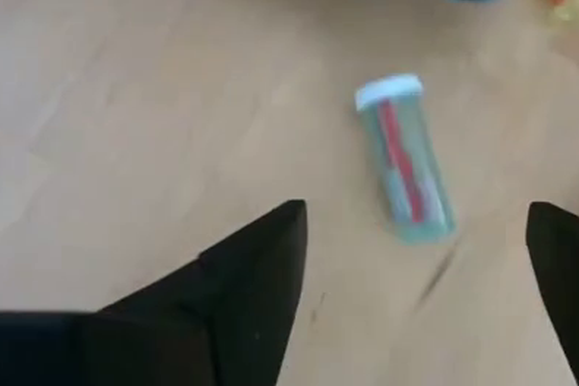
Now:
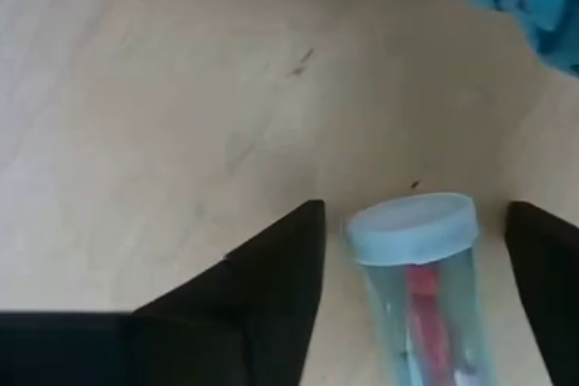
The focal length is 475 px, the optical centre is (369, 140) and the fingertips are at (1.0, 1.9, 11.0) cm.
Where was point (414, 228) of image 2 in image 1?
[388, 81]
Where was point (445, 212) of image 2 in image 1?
[402, 75]
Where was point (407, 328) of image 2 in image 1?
[387, 151]
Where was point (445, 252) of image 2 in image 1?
[404, 92]
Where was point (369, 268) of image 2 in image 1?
[362, 113]
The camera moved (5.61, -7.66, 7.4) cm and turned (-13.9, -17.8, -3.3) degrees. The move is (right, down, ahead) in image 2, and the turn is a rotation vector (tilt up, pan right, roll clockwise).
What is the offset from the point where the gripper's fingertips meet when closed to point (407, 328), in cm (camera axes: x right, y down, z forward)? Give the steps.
Match in image 1: (387, 151)
Lens distortion: small
Corrected for the turn = (387, 151) rotated by (13.9, 17.8, 3.3) degrees = (548, 36)
Shift in y = 36 - 328 = -292 px
Pixels from centre = 36 - 140 = -104 px
Depth = (focal length * move down - pixels from centre * move ahead) / shift = (475 * (-7.66) - (-104) * 7.4) / (-292) = (-3638.5 - (-769.6)) / (-292) = -2868.9 / (-292) = 9.8 cm
Right of the camera = (x - centre x) * depth / focal length = (407 - 369) * 9.8 / 475 = 0.8 cm
Down from the camera = (y - centre y) * depth / focal length = (328 - 140) * 9.8 / 475 = 3.9 cm
From the fingertips = (right, down, depth) - fingertips = (0.8, 3.9, 9.8) - (1.0, 1.9, 11.0) = (-0.2, 2.0, -1.2) cm
Would closing now pinch that exact spot? maybe
